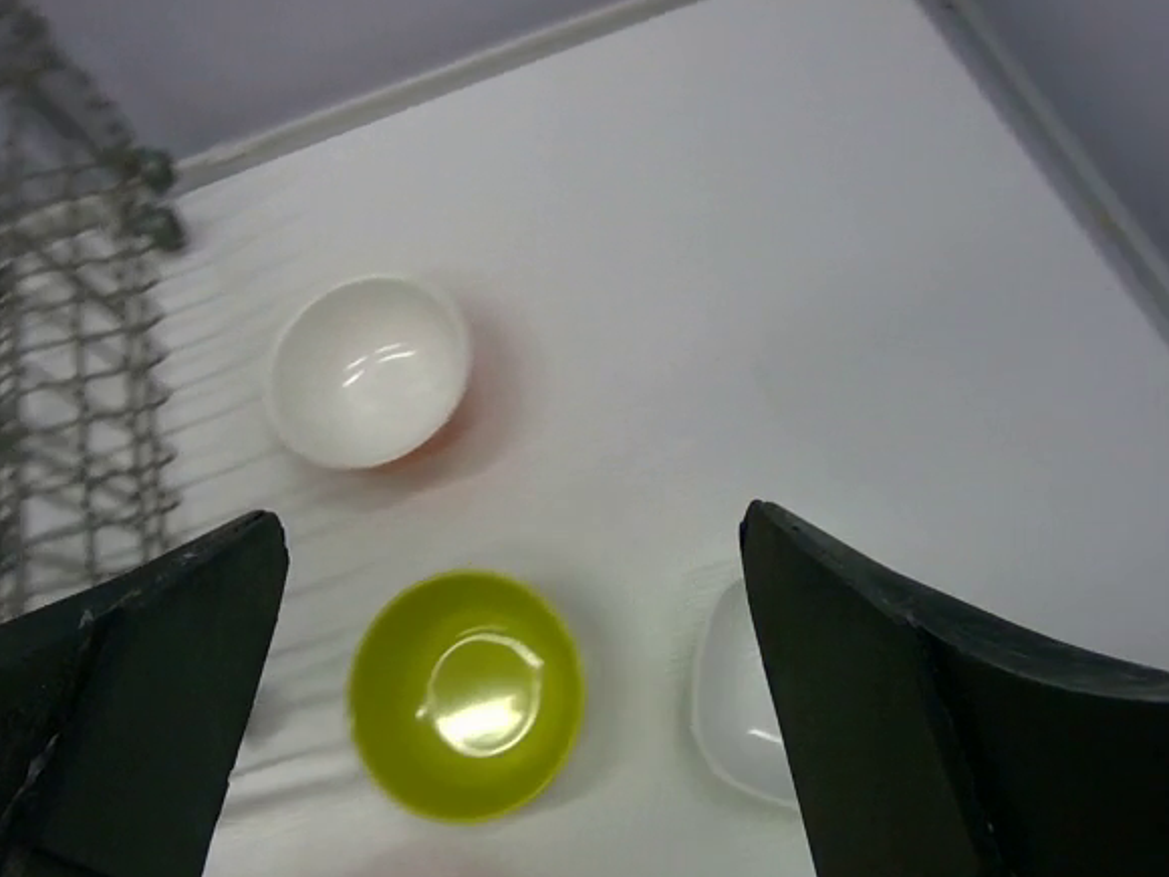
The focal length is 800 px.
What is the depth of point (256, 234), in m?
0.548
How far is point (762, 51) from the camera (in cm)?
53.5
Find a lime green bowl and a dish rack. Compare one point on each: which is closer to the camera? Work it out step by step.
Lime green bowl: at (466, 686), depth: about 40.9 cm
Dish rack: at (33, 218), depth: about 55.8 cm
Comparison: 40.9 < 55.8
Closer to the camera: lime green bowl
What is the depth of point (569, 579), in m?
0.428
